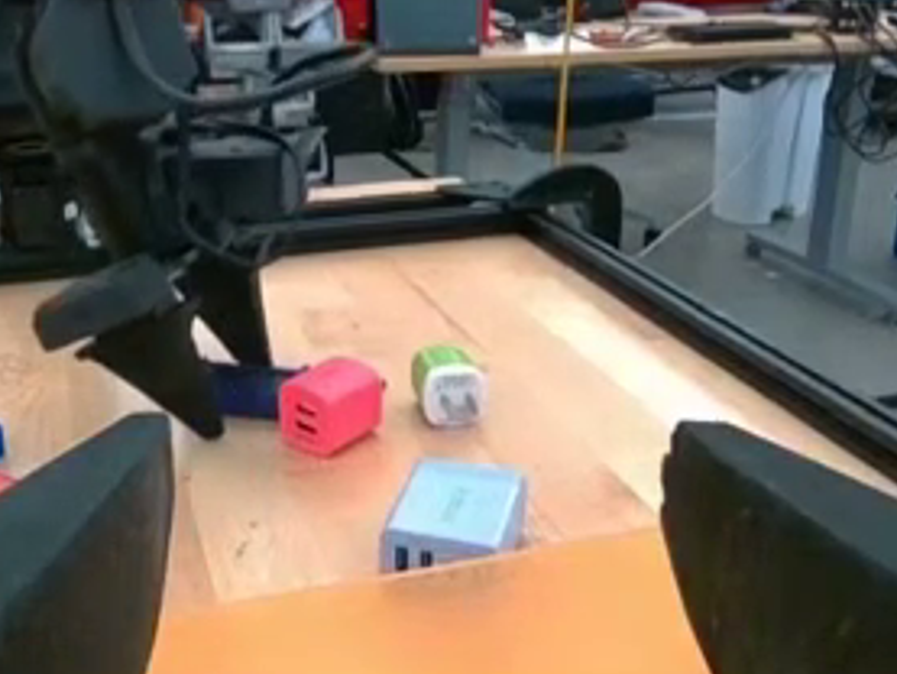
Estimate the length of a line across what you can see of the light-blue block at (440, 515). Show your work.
Real span ~ 5.0 cm
Edge pixels: (390, 515), (522, 515)
Span in the image = 522 - 390 = 132 px
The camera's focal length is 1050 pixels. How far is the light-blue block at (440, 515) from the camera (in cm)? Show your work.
Depth = focal length * real span / span in the image = 1050 * 5.0 / 132 = 39.8 cm
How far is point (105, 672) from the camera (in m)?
0.08
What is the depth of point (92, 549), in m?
0.08
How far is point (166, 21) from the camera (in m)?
0.43
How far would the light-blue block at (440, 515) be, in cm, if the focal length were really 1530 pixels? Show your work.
Depth = focal length * real span / span in the image = 1530 * 5.0 / 132 = 58.0 cm
